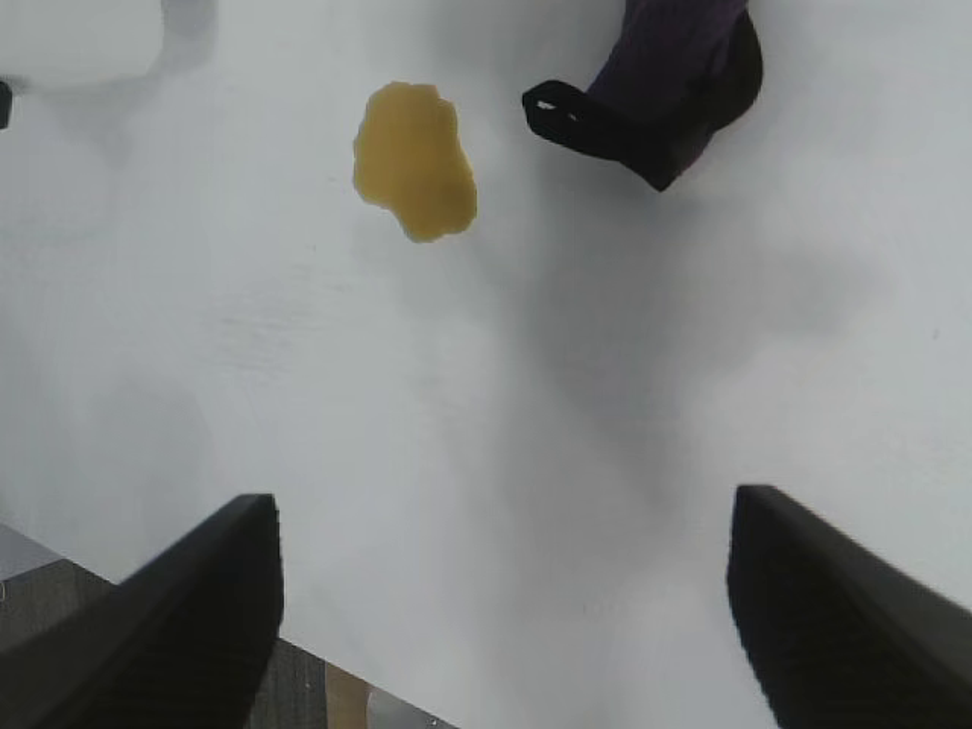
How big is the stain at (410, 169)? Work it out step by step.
Actual size ≈ 7.0 cm
Edge pixels: (388, 85), (430, 241)
Size in the image = √((430 - 388)² + (241 - 85)²) = 162 px
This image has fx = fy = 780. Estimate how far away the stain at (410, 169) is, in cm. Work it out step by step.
Distance = focal length · actual size / size in the image = 780 · 7.0 / 162 = 33.7 cm
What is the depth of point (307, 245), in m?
0.39
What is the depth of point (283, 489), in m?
0.41
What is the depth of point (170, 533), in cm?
47.3
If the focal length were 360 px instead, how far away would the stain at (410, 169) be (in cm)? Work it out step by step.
Distance = focal length · actual size / size in the image = 360 · 7.0 / 162 = 15.6 cm
